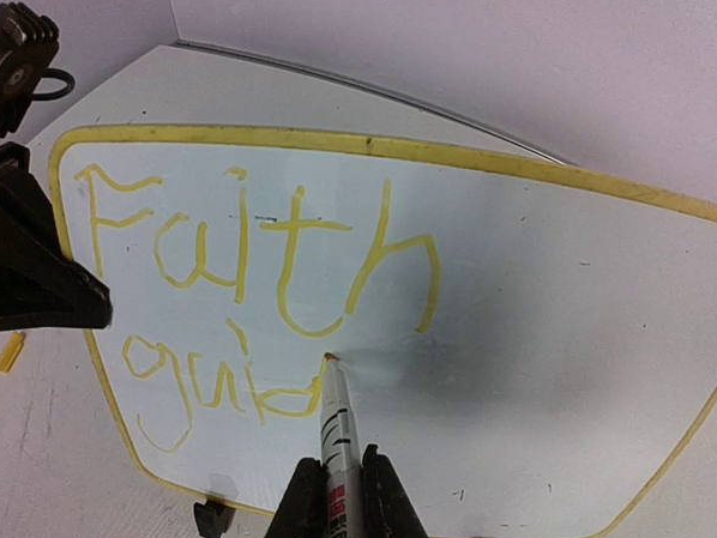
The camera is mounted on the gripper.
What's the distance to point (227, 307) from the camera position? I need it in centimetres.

Maybe 15.1 centimetres.

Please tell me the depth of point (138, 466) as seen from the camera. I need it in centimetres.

It's about 21.8 centimetres away.

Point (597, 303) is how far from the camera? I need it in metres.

That's 0.131 metres.

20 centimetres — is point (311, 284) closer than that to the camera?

yes

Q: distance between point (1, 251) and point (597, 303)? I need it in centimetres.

approx 23.1 centimetres

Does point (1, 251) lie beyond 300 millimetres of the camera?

no

